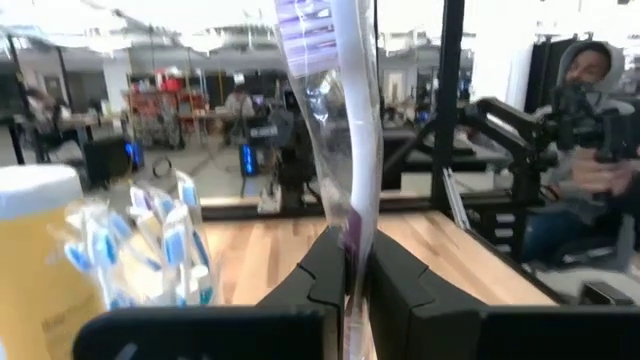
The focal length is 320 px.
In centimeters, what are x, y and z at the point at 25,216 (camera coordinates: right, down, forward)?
(-26.2, 2.9, 28.2)

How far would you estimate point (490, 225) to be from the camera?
0.794 meters

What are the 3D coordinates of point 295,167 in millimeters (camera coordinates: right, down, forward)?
(-63, -37, 748)

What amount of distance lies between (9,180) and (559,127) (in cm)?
94.0

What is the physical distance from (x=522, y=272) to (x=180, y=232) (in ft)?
1.651

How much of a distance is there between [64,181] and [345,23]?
13.56 inches

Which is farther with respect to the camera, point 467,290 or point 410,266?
point 467,290

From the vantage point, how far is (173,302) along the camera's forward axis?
0.324 m

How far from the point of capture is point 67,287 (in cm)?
31.6

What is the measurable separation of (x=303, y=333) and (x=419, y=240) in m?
0.618

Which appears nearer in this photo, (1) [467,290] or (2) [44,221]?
(2) [44,221]

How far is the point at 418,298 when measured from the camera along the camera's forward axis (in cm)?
6.1

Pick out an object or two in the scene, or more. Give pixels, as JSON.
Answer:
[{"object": "wrapped toothbrush", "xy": [345, 131]}]

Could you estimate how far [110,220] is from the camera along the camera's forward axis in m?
0.271

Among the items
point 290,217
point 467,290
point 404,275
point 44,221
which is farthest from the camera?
point 290,217

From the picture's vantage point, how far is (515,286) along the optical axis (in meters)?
0.468

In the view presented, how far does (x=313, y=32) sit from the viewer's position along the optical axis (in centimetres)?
9.0

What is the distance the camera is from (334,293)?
0.063 meters
